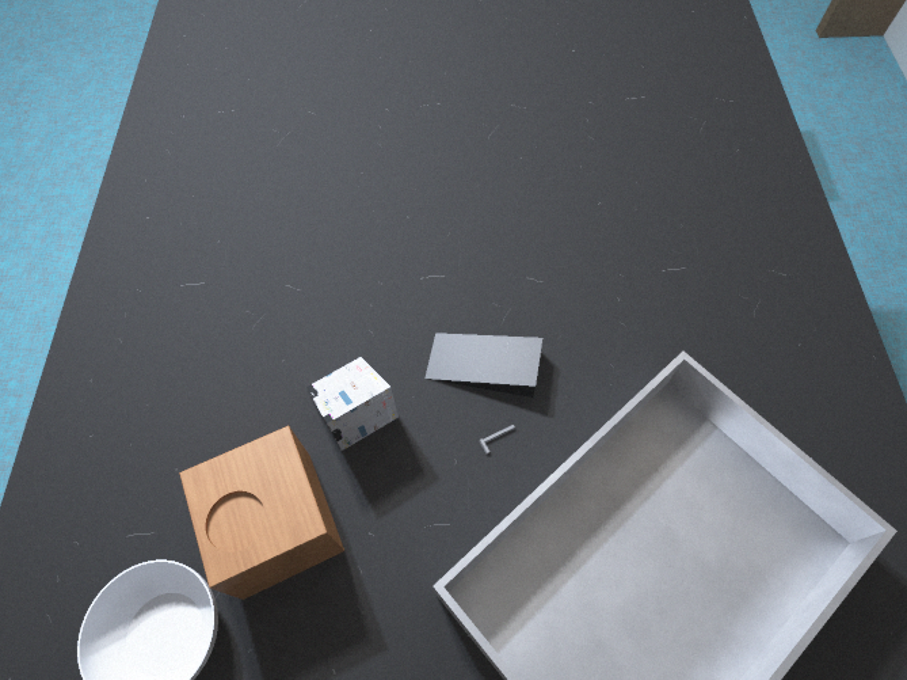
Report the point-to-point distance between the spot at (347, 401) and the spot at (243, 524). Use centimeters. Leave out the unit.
12.3
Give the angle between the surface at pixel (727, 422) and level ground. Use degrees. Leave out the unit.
90
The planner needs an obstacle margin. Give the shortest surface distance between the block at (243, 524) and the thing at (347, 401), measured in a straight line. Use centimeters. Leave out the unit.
2.6
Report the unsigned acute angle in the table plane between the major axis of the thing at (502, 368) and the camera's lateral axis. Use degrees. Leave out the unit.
11
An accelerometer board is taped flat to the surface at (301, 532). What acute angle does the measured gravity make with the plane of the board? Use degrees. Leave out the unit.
90
